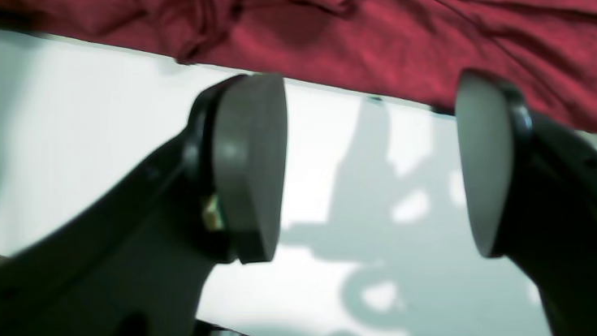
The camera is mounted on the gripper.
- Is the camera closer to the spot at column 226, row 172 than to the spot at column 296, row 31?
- yep
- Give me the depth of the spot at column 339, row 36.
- 0.284 m
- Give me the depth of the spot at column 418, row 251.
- 0.273 m
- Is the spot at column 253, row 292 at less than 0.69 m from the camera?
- yep
